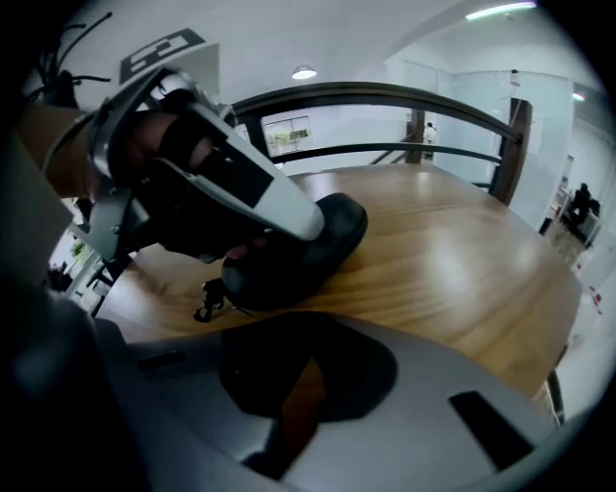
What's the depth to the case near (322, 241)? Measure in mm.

120 mm

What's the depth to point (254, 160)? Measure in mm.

76 mm

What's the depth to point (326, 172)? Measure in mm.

437 mm

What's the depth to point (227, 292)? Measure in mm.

106 mm

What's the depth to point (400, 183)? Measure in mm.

305 mm

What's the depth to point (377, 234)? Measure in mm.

179 mm

